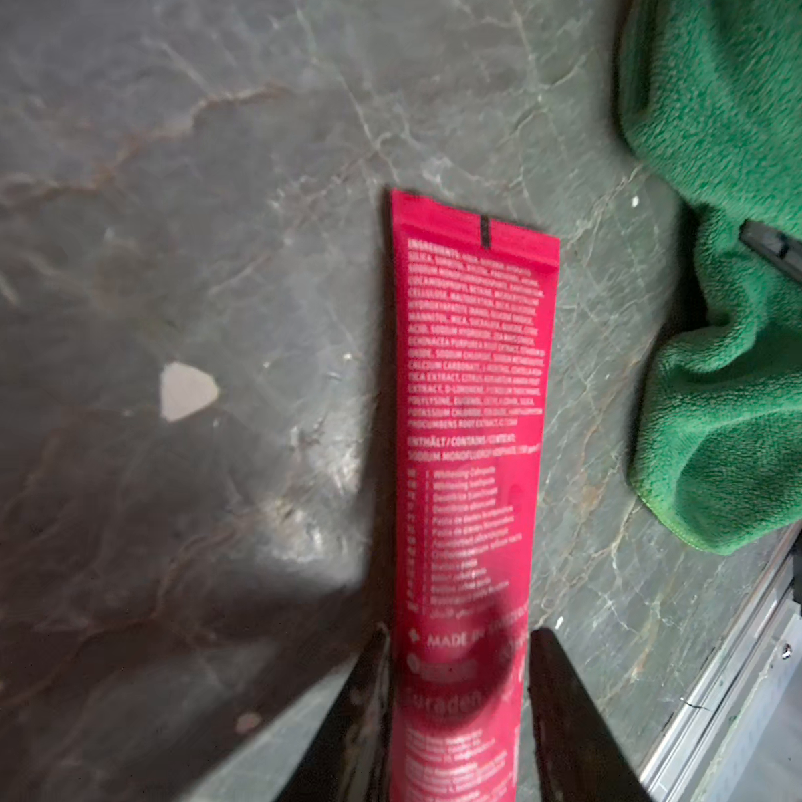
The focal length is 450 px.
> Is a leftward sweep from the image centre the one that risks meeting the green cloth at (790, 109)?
no
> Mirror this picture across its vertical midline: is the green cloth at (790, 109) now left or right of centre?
left
